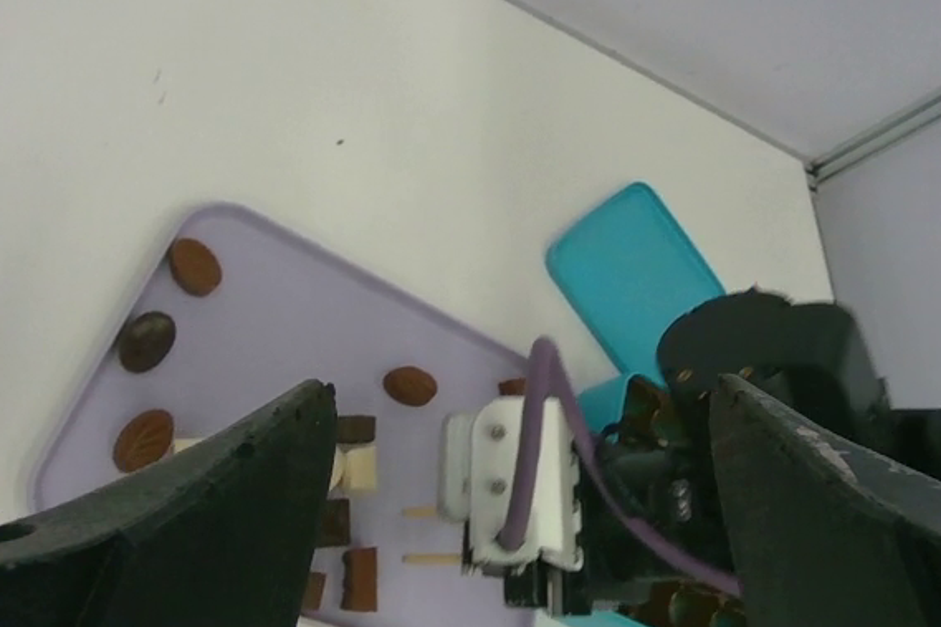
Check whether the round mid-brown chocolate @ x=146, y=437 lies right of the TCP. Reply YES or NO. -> NO
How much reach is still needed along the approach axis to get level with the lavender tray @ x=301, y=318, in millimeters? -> 207 millimeters
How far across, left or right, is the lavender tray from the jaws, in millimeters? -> Left: 145 millimeters
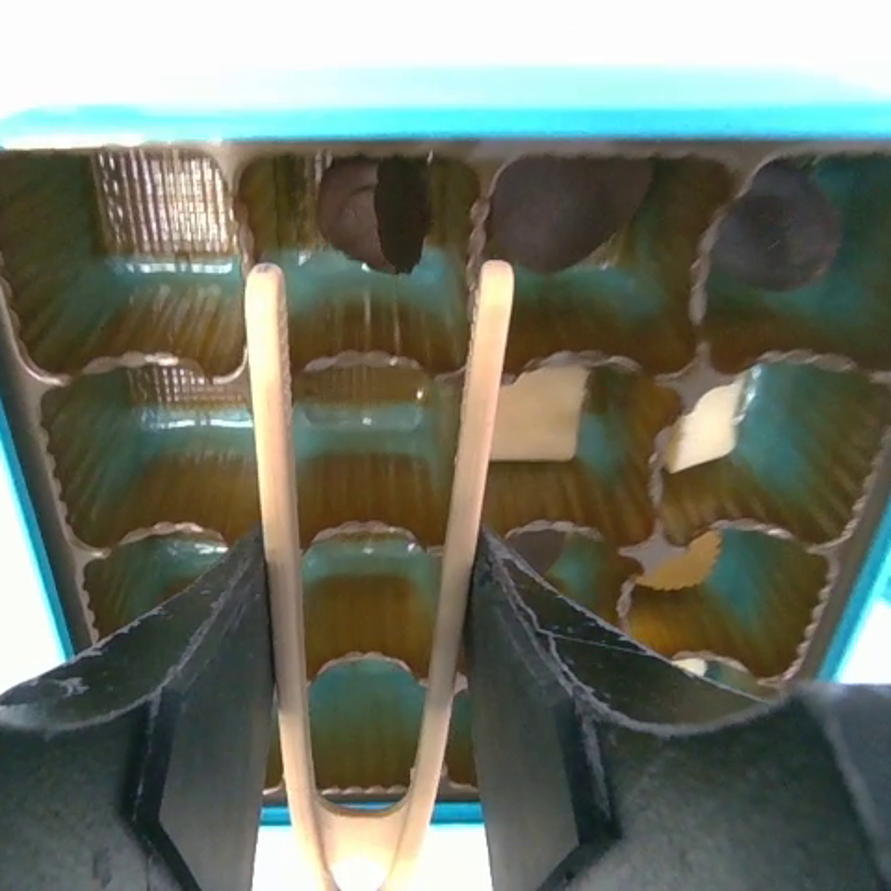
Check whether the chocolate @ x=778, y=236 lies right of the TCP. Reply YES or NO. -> YES
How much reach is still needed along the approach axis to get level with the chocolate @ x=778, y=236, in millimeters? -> 54 millimeters
